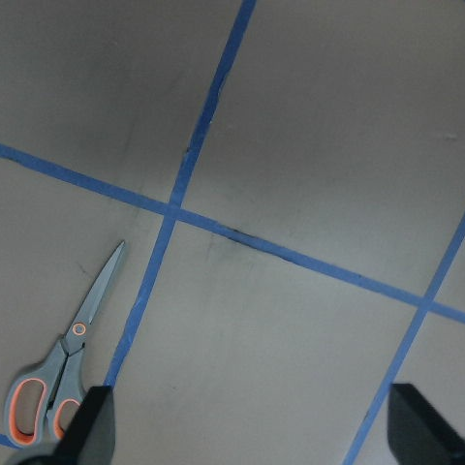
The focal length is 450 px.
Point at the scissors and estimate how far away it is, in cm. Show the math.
Pixel: (56, 375)
Edge pixels: (18, 445), (123, 252)
Span in pixels = √((123 - 18)² + (445 - 252)²) = 220 px
Physical span ≈ 19.6 cm
Depth = focal length × physical span / span in pixels = 450 × 19.6 / 220 = 40.1 cm
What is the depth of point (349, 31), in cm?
34.7
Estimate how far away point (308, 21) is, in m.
0.343
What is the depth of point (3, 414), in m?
0.390
